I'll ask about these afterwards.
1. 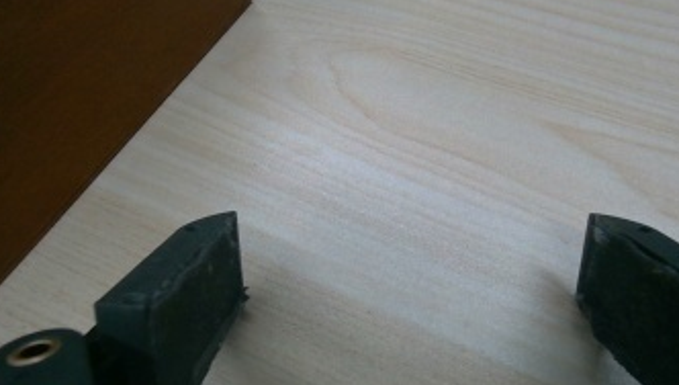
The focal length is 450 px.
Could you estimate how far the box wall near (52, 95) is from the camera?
4 inches
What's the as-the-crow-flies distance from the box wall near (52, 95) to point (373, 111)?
3 inches
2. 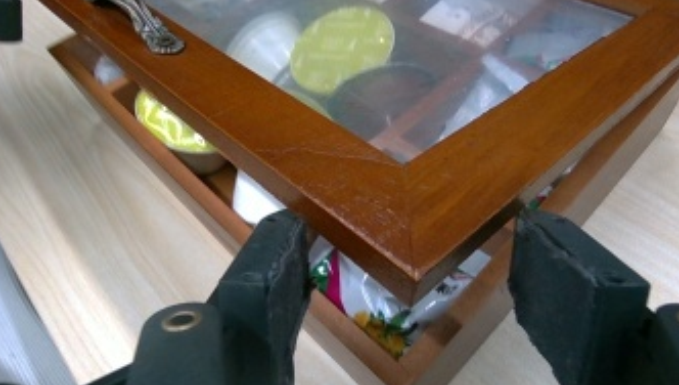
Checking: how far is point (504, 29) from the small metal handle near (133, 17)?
6 inches
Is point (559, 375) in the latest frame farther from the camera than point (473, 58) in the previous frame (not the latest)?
no
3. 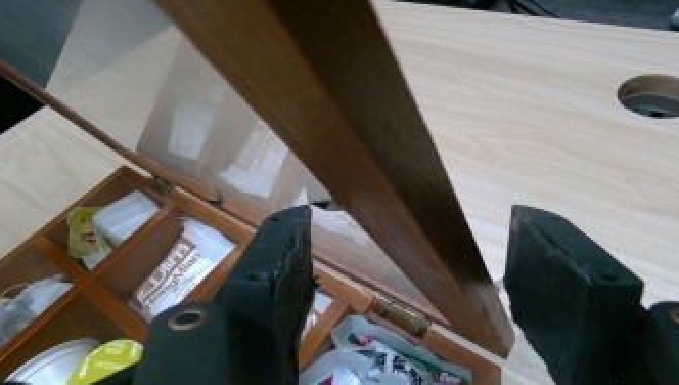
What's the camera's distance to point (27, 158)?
17 inches
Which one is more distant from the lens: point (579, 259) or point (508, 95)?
point (508, 95)
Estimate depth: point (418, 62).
15 inches
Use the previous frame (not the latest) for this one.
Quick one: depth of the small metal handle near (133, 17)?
7 inches
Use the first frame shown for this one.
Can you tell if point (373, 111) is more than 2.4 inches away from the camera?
yes
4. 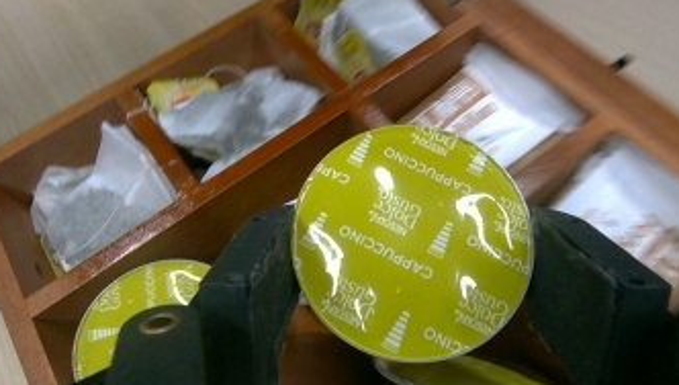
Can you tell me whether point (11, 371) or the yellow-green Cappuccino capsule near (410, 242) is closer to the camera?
the yellow-green Cappuccino capsule near (410, 242)
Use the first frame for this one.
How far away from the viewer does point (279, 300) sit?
4 inches
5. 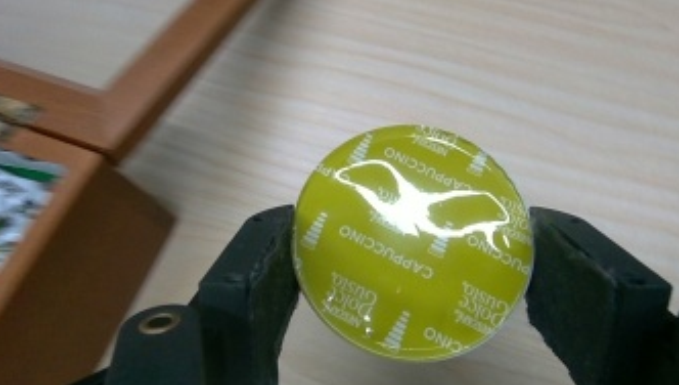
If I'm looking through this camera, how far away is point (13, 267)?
5 inches
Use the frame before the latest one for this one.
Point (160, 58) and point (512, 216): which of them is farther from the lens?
point (160, 58)
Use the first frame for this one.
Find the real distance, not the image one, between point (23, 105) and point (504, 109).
5 inches
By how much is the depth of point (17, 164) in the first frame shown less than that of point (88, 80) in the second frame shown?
5 inches
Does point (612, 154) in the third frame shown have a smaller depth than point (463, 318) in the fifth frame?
no
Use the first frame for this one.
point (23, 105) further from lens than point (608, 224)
yes
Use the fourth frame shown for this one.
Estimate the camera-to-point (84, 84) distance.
10 inches
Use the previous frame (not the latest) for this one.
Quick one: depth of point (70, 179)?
7 inches
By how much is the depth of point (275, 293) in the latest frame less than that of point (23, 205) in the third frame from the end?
12 inches
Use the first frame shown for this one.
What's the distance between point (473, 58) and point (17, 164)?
5 inches
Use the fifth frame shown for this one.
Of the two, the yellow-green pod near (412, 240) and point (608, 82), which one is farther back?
point (608, 82)
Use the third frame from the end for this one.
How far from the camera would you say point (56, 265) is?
10 inches
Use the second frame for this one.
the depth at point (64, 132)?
11 inches
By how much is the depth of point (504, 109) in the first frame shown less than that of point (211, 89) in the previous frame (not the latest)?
2 inches
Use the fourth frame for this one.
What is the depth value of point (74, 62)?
10 inches
